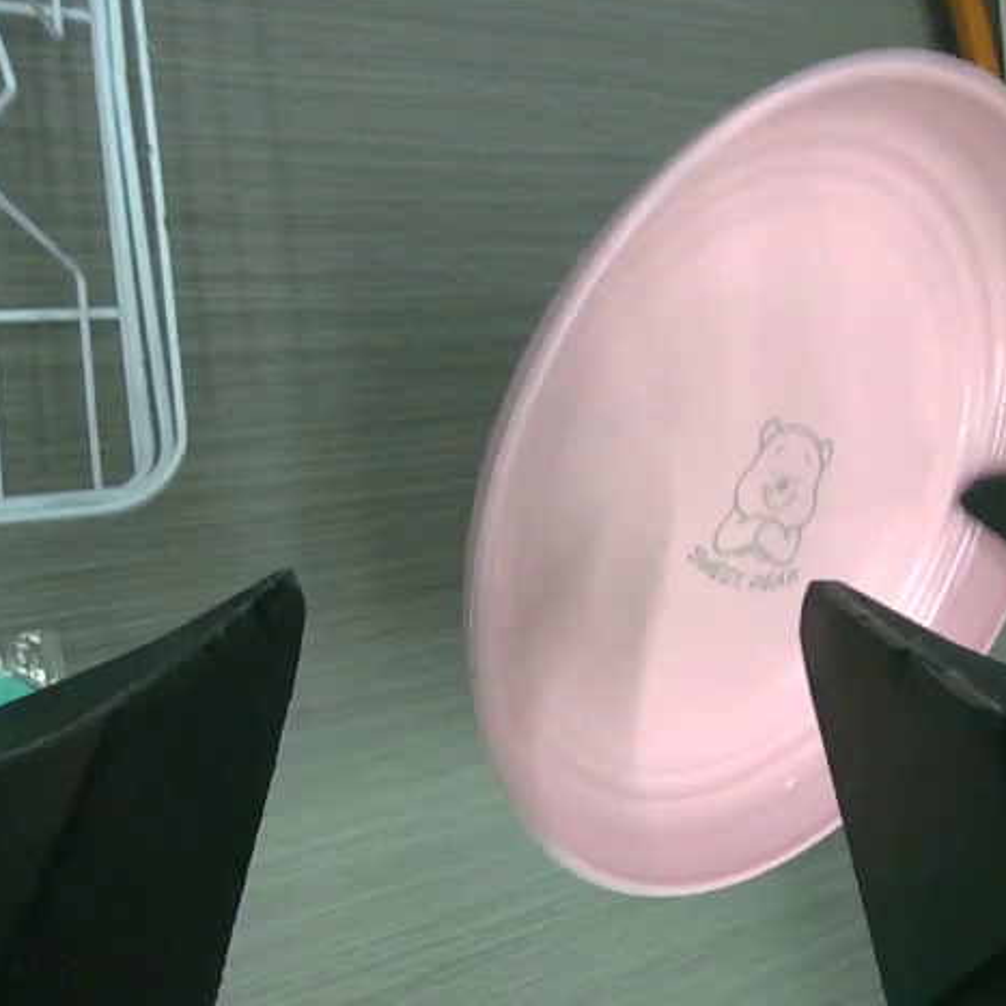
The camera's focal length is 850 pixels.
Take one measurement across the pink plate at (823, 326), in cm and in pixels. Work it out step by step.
Physical span ≈ 18.1 cm
Edges: (620, 889), (922, 52)
Span in pixels = √((922 − 620)² + (889 − 52)²) = 890 px
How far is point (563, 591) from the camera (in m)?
0.173
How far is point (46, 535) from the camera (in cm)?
29.1
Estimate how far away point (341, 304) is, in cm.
34.2
